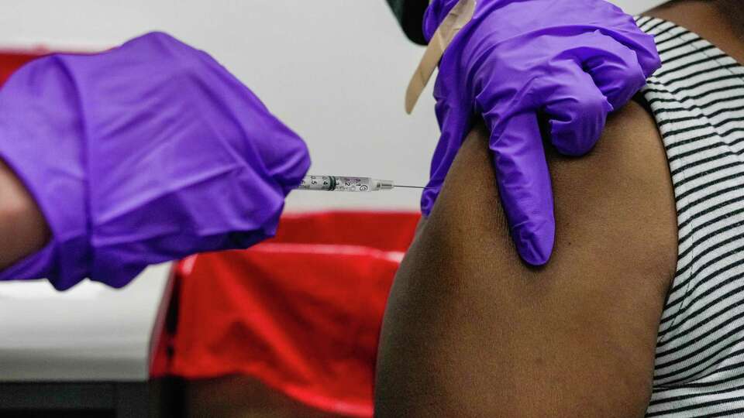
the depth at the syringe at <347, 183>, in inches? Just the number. 17.6
